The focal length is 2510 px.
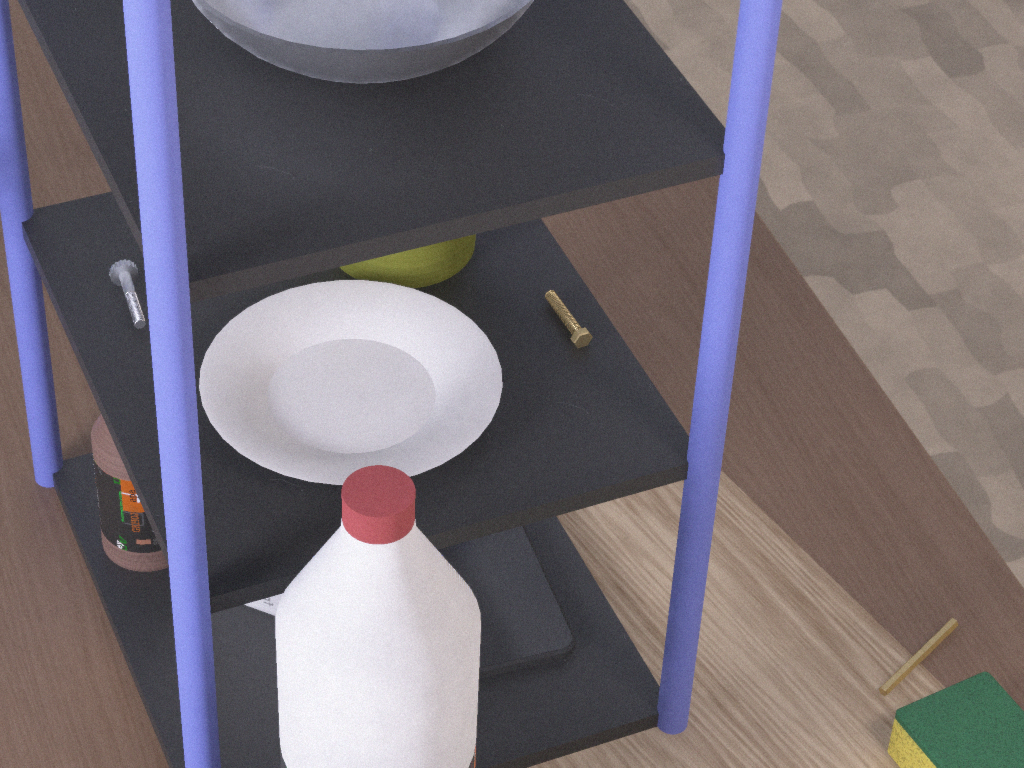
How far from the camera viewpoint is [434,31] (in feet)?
3.70

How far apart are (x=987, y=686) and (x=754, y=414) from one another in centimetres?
26.5

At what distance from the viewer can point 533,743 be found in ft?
4.30

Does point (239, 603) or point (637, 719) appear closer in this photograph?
point (239, 603)

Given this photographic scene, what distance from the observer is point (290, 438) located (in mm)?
1197

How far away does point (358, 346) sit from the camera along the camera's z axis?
1249 mm

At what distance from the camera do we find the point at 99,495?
4.487 ft

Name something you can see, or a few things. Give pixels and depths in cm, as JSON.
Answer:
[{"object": "bolt", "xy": [125, 279], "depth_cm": 127.1}]

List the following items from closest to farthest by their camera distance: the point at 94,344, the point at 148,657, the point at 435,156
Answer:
the point at 435,156, the point at 94,344, the point at 148,657

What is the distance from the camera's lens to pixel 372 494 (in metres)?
1.02

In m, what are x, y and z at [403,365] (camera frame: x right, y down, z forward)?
(-0.054, -0.009, 1.240)

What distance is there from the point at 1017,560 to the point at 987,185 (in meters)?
0.57

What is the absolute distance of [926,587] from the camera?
1418 millimetres

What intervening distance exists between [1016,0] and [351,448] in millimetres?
2029

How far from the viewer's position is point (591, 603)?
1385mm

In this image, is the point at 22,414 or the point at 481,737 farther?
the point at 22,414

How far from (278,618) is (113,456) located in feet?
0.97

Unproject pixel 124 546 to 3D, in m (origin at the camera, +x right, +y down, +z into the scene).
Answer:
(-0.213, 0.089, 1.378)
